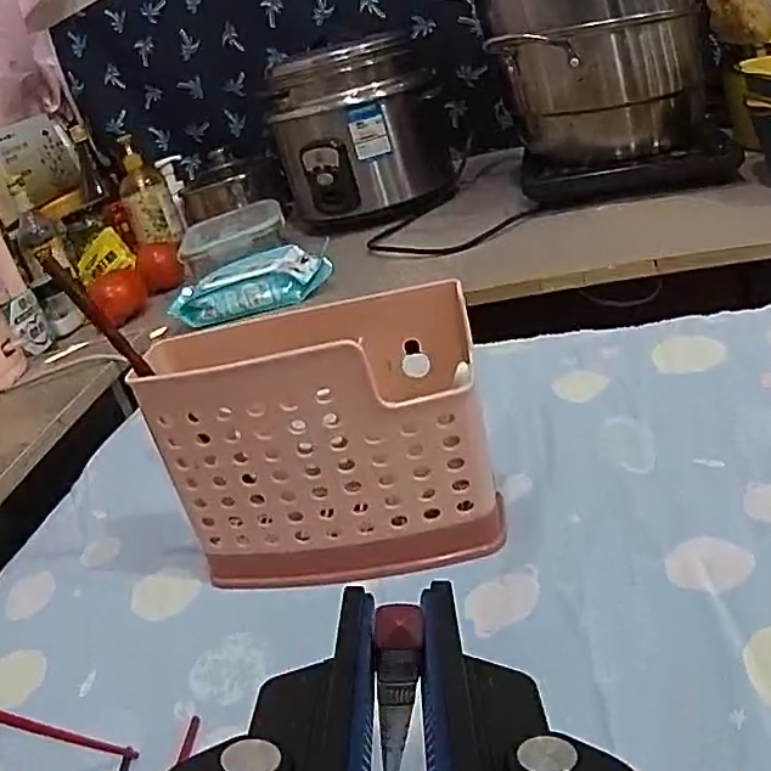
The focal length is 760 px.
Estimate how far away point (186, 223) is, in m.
1.245
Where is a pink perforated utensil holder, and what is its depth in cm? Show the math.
Pixel: (324, 449)
Edges: (171, 475), (481, 415)
Apparent size = √((481 - 171)² + (475 - 415)²) = 316 px
True size ≈ 18.1 cm
Depth = focal length · true size / apparent size = 760 · 18.1 / 316 = 43.5 cm
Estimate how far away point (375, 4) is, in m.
1.121
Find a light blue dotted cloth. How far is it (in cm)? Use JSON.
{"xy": [763, 575], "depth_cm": 35.0}
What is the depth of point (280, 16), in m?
1.158
